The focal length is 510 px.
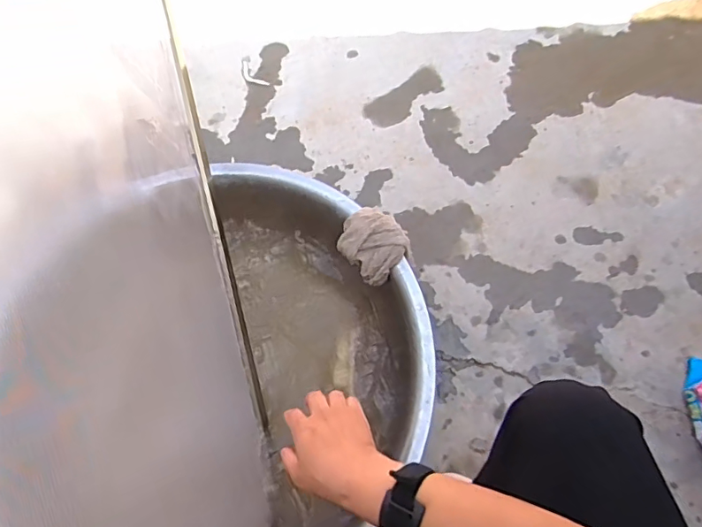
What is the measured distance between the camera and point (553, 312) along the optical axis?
0.891m

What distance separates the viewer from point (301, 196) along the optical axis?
85.6 cm

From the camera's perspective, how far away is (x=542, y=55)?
124.8 cm

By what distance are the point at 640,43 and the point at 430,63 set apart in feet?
1.759

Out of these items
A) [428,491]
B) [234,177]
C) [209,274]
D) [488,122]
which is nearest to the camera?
[428,491]

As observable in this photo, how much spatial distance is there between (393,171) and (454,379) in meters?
0.450

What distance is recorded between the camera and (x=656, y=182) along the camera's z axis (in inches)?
39.37

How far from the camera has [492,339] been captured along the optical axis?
2.875ft

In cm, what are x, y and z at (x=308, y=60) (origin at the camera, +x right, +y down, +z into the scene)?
(-10.4, -50.3, 124.4)

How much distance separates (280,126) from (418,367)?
696mm

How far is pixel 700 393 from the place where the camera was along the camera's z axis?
2.473 ft

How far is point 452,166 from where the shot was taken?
1.054 m

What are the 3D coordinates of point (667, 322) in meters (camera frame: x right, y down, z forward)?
(0.540, 0.100, 0.847)

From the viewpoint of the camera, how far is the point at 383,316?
859 millimetres

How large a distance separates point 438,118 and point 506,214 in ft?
0.972

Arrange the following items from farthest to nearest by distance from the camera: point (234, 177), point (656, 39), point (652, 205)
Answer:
1. point (656, 39)
2. point (652, 205)
3. point (234, 177)

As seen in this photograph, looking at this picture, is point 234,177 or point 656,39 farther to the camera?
point 656,39

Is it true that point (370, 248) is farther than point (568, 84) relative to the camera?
No

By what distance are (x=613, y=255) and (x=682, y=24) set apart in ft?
2.503

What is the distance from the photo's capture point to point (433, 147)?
109.5 cm

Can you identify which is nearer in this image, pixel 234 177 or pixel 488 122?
pixel 234 177

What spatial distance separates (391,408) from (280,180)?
40.5 cm

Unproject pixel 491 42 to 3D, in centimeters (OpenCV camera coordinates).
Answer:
(35.3, -55.7, 123.9)
